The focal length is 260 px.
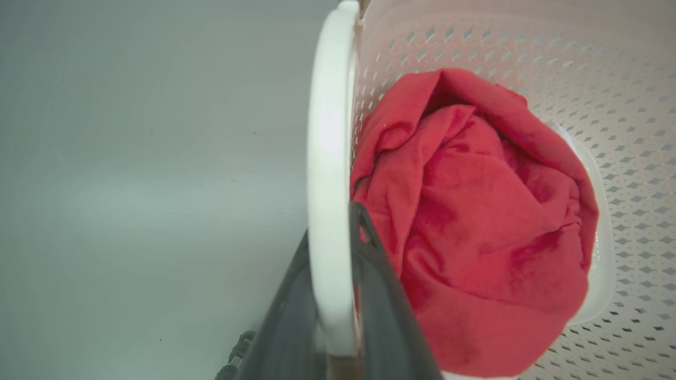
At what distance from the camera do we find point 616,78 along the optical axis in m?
0.193

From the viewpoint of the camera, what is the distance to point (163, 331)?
330 millimetres

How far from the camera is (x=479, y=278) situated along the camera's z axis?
0.142 m

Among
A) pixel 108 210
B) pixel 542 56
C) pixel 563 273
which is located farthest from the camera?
pixel 108 210

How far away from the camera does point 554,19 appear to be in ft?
0.571

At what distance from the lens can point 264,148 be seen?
35.7cm

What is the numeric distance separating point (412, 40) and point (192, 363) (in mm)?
434

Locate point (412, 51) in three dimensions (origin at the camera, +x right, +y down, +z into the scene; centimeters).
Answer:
(5.1, -10.4, 17.8)

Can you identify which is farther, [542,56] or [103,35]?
[103,35]

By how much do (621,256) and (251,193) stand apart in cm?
39.9

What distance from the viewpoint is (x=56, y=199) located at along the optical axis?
0.321 meters

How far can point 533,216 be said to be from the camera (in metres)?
0.148

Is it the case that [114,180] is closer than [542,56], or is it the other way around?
[542,56]

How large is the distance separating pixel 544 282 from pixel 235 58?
421 mm

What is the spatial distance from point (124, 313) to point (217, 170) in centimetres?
22.5

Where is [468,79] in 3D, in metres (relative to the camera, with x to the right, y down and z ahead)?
(0.086, -0.081, 0.168)

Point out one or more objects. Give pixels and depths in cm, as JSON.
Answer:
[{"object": "perforated cream laundry basket", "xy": [475, 47], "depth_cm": 19.0}]

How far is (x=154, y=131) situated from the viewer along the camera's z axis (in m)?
0.341
